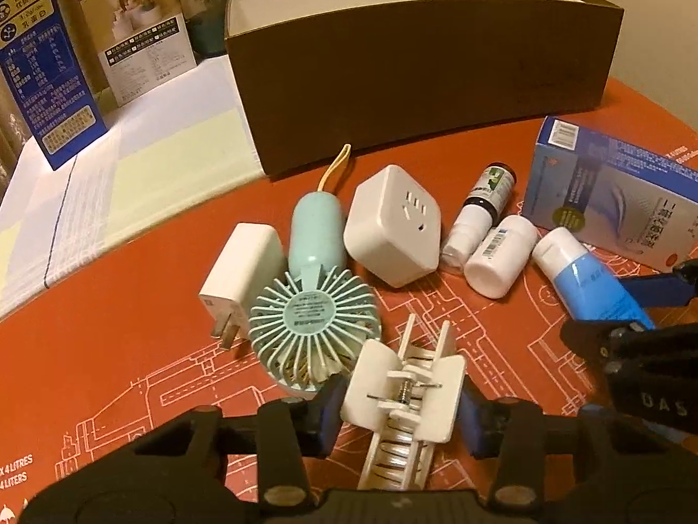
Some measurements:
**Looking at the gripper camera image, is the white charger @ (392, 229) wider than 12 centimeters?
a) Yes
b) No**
b)

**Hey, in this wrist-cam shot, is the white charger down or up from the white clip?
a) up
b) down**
a)

